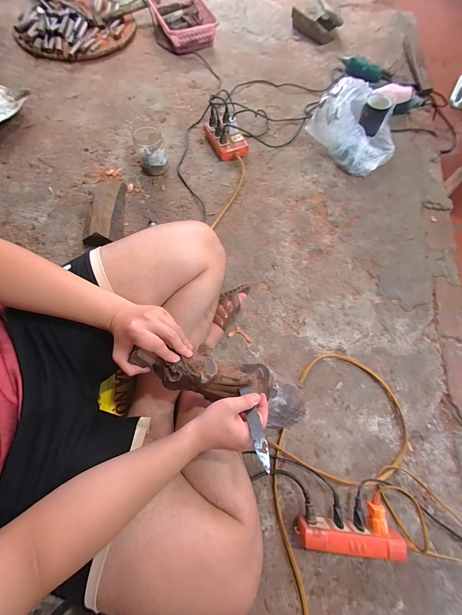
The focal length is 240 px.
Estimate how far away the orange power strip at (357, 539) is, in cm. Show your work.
Edge pixels: (295, 530), (407, 546)
Physical size across the line of sight ≈ 22.6 cm
Apparent size = √((407 − 295)² + (546 − 530)²) = 113 px
Distance = focal length × physical size / apparent size = 240 × 22.6 / 113 = 48.0 cm
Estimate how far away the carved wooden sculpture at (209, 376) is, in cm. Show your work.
Edge pixels: (130, 352), (270, 392)
Physical size across the line of sight ≈ 25.3 cm
Apparent size = √((270 − 130)² + (392 − 352)²) = 146 px
Distance = focal length × physical size / apparent size = 240 × 25.3 / 146 = 41.6 cm
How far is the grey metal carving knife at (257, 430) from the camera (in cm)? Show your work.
Edge pixels: (244, 387), (268, 474)
Physical size across the line of sight ≈ 13.7 cm
Apparent size = √((268 − 244)² + (474 − 387)²) = 90 px
Distance = focal length × physical size / apparent size = 240 × 13.7 / 90 = 36.5 cm
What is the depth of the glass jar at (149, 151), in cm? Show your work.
Edge pixels: (144, 126), (157, 176)
Physical size across the line of sight ≈ 16.8 cm
Apparent size = √((157 − 144)² + (176 − 126)²) = 52 px
Distance = focal length × physical size / apparent size = 240 × 16.8 / 52 = 77.5 cm
